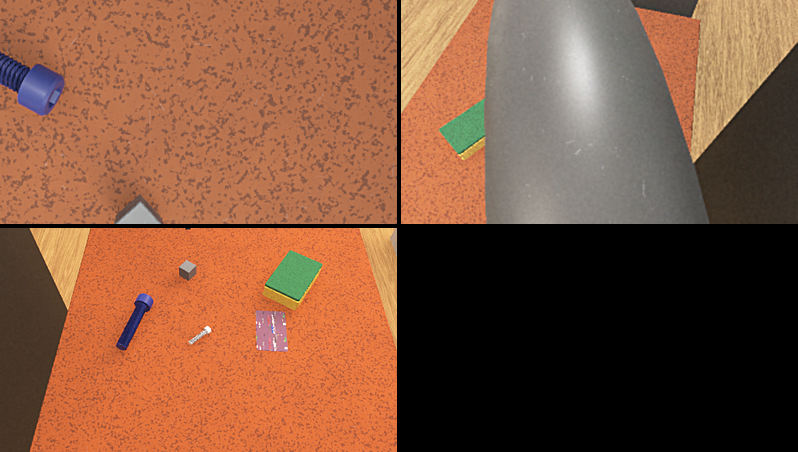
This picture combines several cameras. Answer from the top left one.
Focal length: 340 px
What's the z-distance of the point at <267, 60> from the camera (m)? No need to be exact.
0.26
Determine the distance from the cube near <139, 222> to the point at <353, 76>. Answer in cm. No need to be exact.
19
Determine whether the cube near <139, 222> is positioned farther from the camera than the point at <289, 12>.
no
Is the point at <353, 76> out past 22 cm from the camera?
yes
